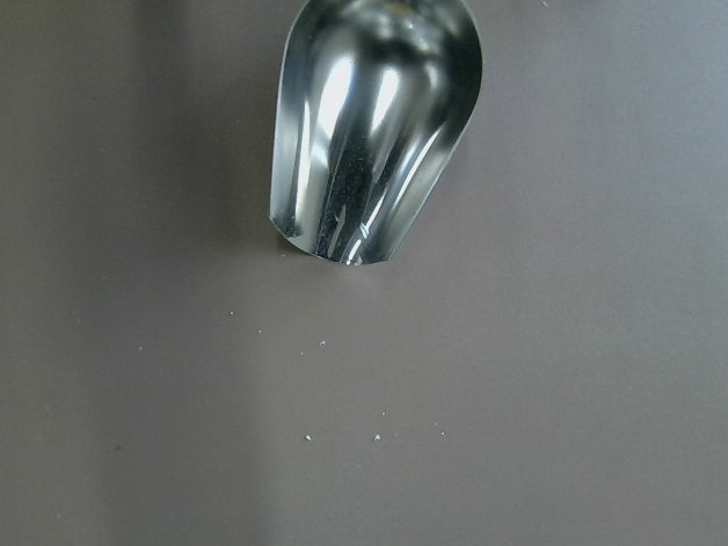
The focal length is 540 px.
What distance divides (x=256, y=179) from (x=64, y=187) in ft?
0.343

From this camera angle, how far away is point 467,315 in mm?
308

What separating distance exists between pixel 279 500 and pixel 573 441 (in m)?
0.175

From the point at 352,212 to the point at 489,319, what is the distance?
100 mm

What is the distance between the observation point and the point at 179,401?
0.992ft

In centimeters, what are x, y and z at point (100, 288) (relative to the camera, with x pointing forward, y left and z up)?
(29.7, 14.6, -0.8)

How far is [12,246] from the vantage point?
293mm

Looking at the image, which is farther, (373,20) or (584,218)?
(584,218)

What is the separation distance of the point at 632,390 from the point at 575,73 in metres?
0.186

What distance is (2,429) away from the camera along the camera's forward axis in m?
0.298

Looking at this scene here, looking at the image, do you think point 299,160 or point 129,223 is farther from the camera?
point 129,223

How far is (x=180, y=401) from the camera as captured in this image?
0.302 m

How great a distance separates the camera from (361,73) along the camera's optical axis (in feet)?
0.905

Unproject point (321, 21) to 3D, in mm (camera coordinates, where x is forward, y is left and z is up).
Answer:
(258, 20, 121)

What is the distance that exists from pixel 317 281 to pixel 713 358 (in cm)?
23.9

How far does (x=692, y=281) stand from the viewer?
313mm

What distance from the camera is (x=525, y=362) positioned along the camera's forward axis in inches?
12.25

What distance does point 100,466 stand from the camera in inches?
11.90

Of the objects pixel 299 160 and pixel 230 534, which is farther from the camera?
pixel 230 534

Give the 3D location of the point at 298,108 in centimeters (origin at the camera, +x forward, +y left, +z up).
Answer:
(26.6, 3.3, 8.2)

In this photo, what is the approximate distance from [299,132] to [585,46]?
0.559ft
